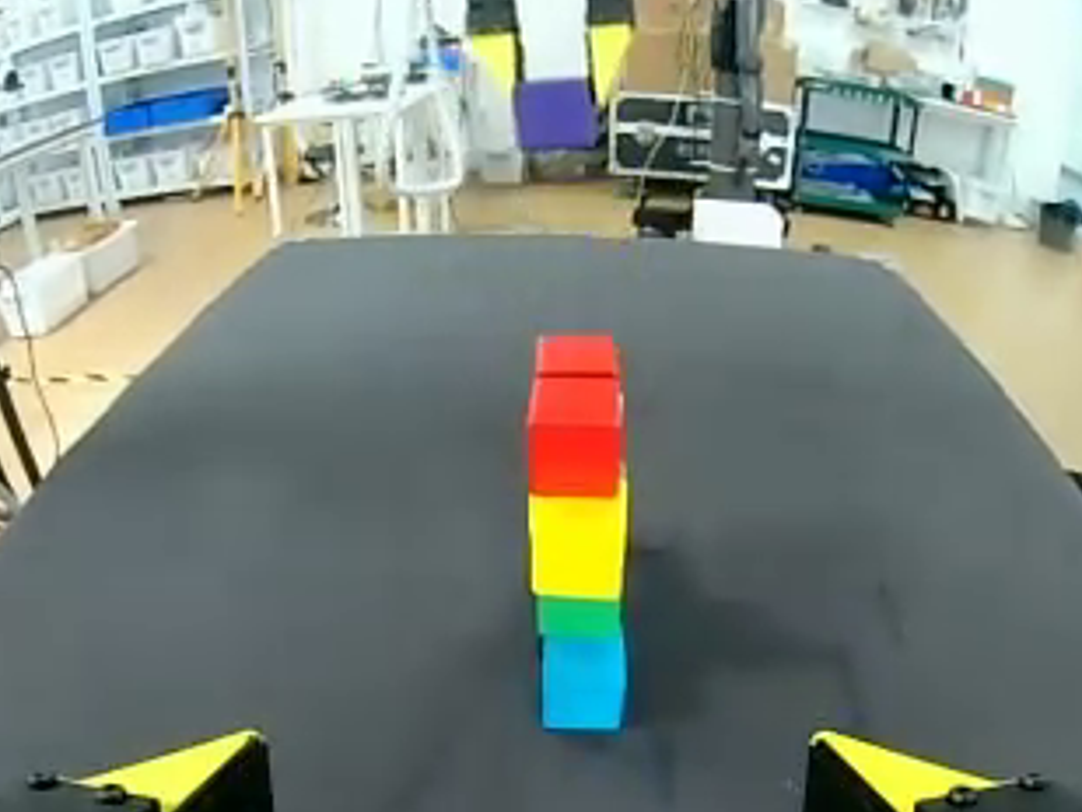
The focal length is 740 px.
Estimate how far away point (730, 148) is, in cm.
240.6
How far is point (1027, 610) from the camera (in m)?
0.322
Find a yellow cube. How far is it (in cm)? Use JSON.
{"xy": [579, 537], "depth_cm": 24.2}
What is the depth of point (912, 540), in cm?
36.7
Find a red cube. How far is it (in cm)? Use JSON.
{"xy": [579, 414], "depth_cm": 23.5}
